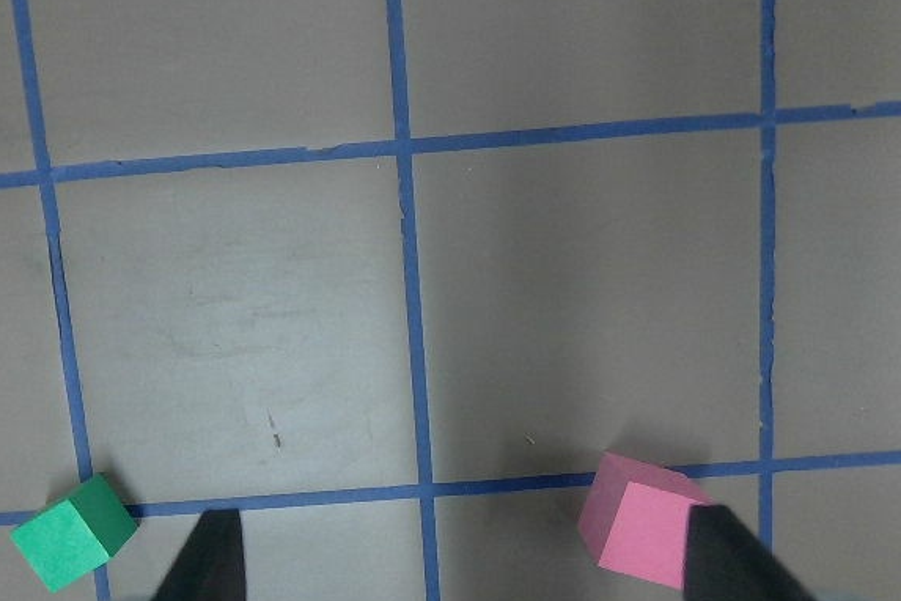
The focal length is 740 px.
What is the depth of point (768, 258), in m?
0.492
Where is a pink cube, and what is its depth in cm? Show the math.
Location: (634, 518)
Edges: (624, 571), (660, 467)
Size in the image = √((660 - 624)² + (571 - 467)²) = 110 px
Physical size ≈ 7.4 cm
Depth = focal length · physical size / size in the image = 740 · 7.4 / 110 = 49.8 cm
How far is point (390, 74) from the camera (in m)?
0.474
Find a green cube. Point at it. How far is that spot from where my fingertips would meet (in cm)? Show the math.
Where the fingertips would meet: pixel (463, 521), depth ≈ 15.9 cm
Green cube: pixel (80, 529), depth ≈ 46.9 cm
Ahead = object depth - fingertip depth = 46.9 - 15.9 = 31.0 cm
Right of the fingertips ≈ -22.2 cm
Down from the fingertips ≈ 8.1 cm
Total distance = √(ahead² + right² + down²) = √(31.0² + (-22.2)² + 8.1²) = 39.0 cm
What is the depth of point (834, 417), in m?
0.509
